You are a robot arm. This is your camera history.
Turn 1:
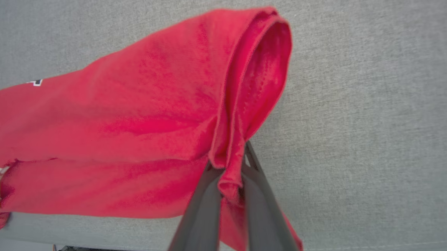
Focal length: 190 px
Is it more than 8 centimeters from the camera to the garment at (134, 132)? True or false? True.
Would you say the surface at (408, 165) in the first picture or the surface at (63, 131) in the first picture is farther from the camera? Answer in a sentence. As for the surface at (408, 165) in the first picture and the surface at (63, 131) in the first picture, the farther away is the surface at (63, 131) in the first picture.
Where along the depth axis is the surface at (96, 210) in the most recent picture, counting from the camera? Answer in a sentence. Looking through the camera, the surface at (96, 210) in the most recent picture is about 17.6 centimeters away.
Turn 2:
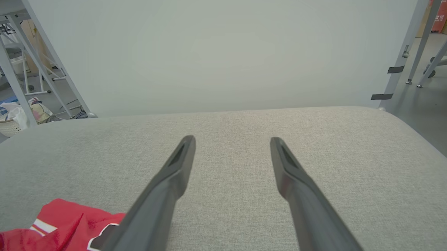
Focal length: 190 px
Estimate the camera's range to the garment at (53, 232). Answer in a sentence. The garment at (53, 232) sits 21.5 centimeters from the camera.
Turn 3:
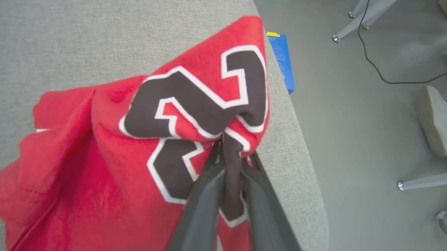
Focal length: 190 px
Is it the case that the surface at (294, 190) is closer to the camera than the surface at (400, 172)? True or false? True.
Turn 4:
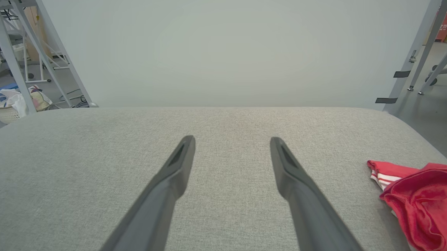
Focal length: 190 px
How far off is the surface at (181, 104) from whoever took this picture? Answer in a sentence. The depth of the surface at (181, 104) is 76.1 centimeters.
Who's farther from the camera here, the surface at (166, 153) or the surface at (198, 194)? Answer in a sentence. Of the surface at (166, 153) and the surface at (198, 194), the one with the larger depth is the surface at (166, 153).
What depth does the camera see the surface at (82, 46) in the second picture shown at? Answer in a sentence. The scene depth at the surface at (82, 46) in the second picture shown is 66.7 centimeters.
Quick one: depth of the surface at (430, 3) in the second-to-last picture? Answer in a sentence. From the look of it, the surface at (430, 3) in the second-to-last picture is 136.6 centimeters from the camera.
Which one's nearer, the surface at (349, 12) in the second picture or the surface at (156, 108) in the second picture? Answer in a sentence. Weighing the surface at (349, 12) in the second picture against the surface at (156, 108) in the second picture for camera distance, the nearer is the surface at (349, 12) in the second picture.
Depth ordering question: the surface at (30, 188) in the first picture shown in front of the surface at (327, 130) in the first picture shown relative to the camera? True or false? False.
